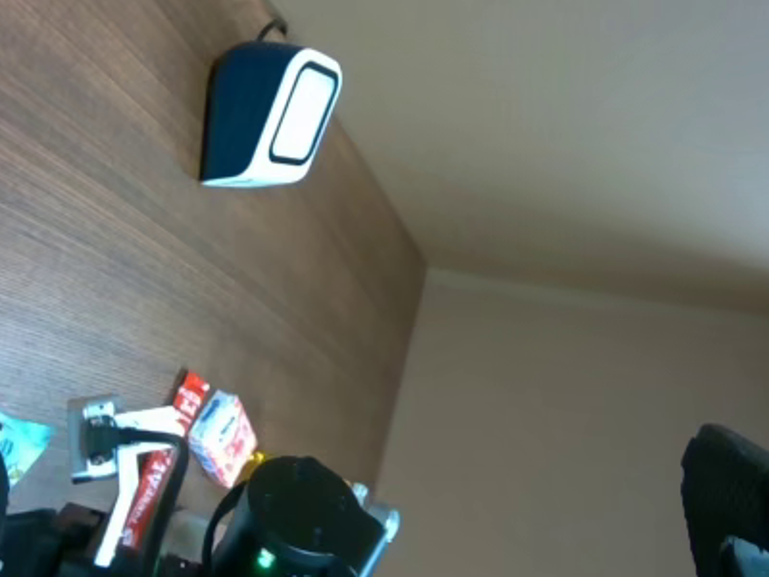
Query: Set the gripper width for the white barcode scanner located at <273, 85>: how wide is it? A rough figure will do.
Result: about 10 centimeters
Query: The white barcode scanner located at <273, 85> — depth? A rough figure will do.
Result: about 46 centimeters
